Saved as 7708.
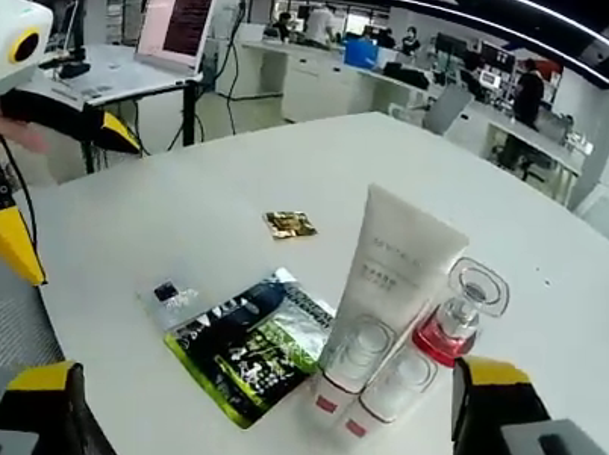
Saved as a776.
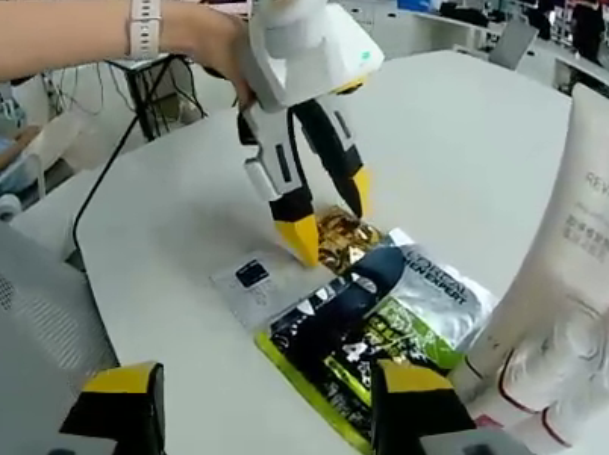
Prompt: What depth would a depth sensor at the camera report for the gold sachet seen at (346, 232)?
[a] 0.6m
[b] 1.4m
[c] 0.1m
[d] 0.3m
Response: d

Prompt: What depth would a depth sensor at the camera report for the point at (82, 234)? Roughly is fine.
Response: 0.3m

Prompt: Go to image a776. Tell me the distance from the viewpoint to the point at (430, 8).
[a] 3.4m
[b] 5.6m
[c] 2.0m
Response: c

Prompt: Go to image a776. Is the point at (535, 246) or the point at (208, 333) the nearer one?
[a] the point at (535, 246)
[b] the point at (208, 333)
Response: a

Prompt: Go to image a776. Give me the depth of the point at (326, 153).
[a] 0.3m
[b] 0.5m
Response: a

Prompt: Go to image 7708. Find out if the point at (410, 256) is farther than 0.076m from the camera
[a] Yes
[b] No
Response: a

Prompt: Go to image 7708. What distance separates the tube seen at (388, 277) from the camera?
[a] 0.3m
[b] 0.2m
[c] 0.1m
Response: b

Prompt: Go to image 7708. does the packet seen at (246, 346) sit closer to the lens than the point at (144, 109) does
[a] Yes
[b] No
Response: a

